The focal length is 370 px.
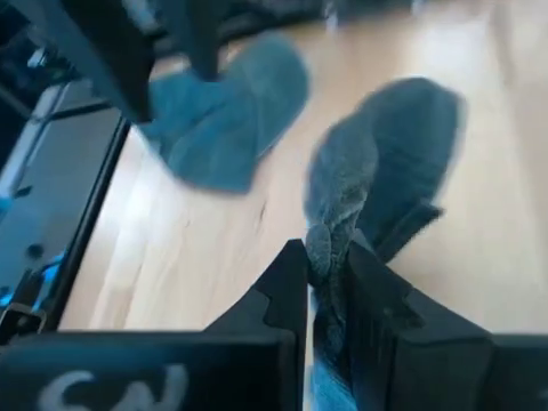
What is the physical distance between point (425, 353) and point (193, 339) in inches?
1.38

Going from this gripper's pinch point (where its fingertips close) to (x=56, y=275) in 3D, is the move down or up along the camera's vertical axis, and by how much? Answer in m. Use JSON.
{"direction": "down", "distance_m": 0.065}

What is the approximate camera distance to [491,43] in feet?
1.25

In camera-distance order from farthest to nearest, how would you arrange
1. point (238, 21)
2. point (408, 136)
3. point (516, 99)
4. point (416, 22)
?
point (238, 21) → point (416, 22) → point (516, 99) → point (408, 136)

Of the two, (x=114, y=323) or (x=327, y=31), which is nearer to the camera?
(x=114, y=323)

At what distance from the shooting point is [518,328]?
26.0cm

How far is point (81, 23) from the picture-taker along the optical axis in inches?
4.53

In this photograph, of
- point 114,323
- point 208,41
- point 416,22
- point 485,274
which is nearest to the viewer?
point 208,41

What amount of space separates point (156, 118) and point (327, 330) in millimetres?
409

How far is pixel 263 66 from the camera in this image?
0.45 meters

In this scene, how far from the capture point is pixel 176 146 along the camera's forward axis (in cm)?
44.6

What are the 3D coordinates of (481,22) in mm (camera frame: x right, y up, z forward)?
(230, 203, 400)

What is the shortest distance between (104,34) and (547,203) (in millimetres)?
329

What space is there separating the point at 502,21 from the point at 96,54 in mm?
438

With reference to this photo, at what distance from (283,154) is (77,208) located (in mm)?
292

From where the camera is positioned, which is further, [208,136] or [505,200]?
[208,136]

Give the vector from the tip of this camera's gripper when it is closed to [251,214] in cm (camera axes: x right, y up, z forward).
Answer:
(-3.7, 1.0, 28.3)

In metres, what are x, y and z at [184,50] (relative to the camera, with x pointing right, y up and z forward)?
(-0.027, 0.047, 0.112)

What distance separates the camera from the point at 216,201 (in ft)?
1.37

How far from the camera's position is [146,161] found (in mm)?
496

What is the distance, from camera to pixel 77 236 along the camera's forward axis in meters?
0.47

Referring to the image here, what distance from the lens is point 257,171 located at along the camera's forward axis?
41.7cm

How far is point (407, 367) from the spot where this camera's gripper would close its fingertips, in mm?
52

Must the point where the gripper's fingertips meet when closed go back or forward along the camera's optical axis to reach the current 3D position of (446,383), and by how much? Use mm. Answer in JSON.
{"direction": "back", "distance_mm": 62}

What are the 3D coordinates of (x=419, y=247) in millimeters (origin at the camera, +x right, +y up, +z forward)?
(125, -36, 312)
